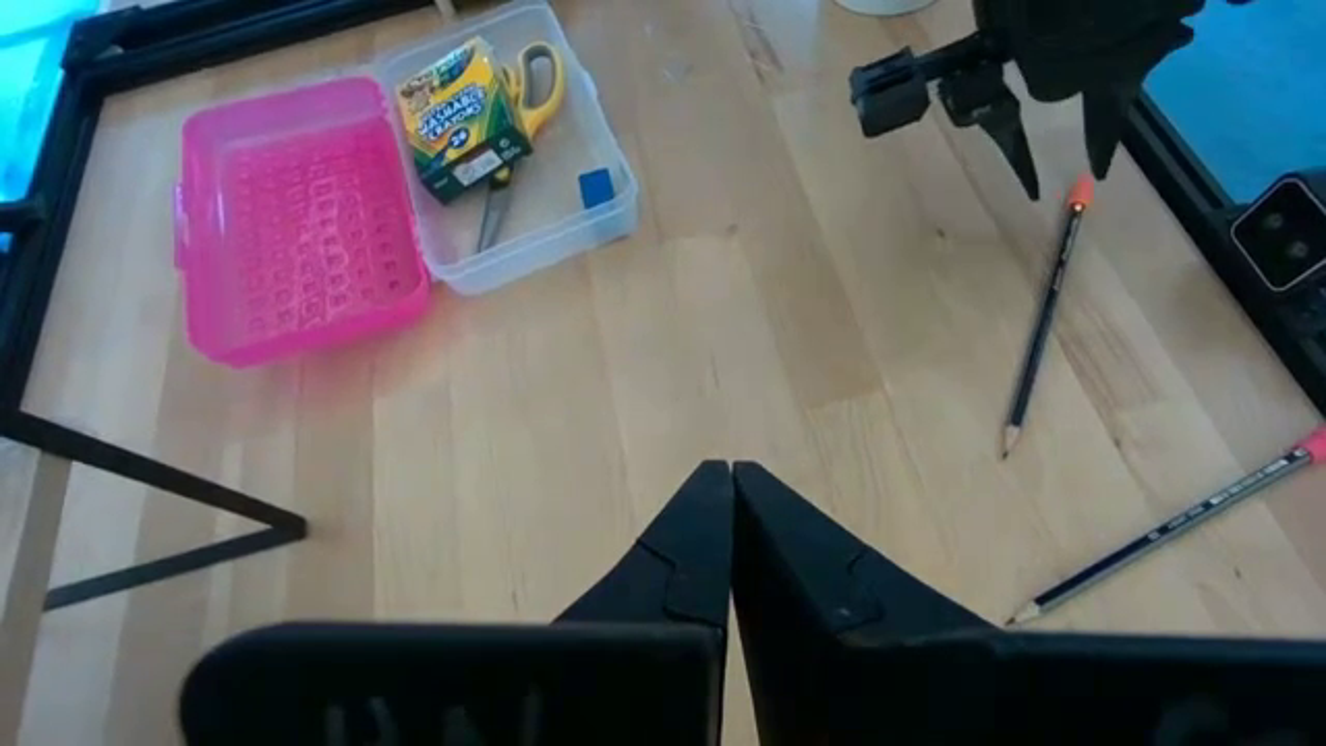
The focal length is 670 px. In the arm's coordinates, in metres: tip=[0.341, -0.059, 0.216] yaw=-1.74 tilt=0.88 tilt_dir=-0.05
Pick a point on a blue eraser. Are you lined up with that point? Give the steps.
Blue eraser: at (595, 183)
Going straight down, the gripper lands at: (765, 665)
Gap right in the image ≈ -0.088 m
Gap up in the image ≈ 0.285 m
Image right, in the arm's axes = (cos(yaw), sin(yaw)) = (cos(-1.74), sin(-1.74)) = (-0.168, -0.986)
Image up, in the arm's axes = (-sin(yaw), cos(yaw)) = (0.986, -0.168)
Move = gap right × image right + gap up × image up = -0.088 × (-0.168, -0.986) + 0.285 × (0.986, -0.168) = (0.296, 0.039) m
Goal = tip + move = (0.341, -0.059) + (0.296, 0.039) = (0.637, -0.020) m
Length of the move = √(0.296² + 0.039²) = 0.299 m
Lined up (within 0.02 m)? 0.299 ≥ 0.02, so no
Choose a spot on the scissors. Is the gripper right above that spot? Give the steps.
Scissors: at (535, 112)
Going straight down, the gripper lands at: (765, 665)
Gap right in the image ≈ -0.132 m
Gap up in the image ≈ 0.350 m
Image right, in the arm's axes = (cos(yaw), sin(yaw)) = (cos(-1.74), sin(-1.74)) = (-0.168, -0.986)
Image up, in the arm's axes = (-sin(yaw), cos(yaw)) = (0.986, -0.168)
Move = gap right × image right + gap up × image up = -0.132 × (-0.168, -0.986) + 0.350 × (0.986, -0.168) = (0.367, 0.071) m
Goal = tip + move = (0.341, -0.059) + (0.367, 0.071) = (0.708, 0.012) m
Length of the move = √(0.367² + 0.071²) = 0.374 m
Lined up (within 0.02 m)? 0.374 ≥ 0.02, so no
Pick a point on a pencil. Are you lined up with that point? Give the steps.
Pencil: at (1084, 189)
Going straight down, the gripper lands at: (765, 665)
Gap right in the image ≈ 0.201 m
Gap up in the image ≈ 0.248 m
Image right, in the arm's axes = (cos(yaw), sin(yaw)) = (cos(-1.74), sin(-1.74)) = (-0.168, -0.986)
Image up, in the arm's axes = (-sin(yaw), cos(yaw)) = (0.986, -0.168)
Move = gap right × image right + gap up × image up = 0.201 × (-0.168, -0.986) + 0.248 × (0.986, -0.168) = (0.211, -0.240) m
Goal = tip + move = (0.341, -0.059) + (0.211, -0.240) = (0.552, -0.299) m
Length of the move = √(0.211² + (-0.240)²) = 0.320 m
Lined up (within 0.02 m)? 0.320 ≥ 0.02, so no
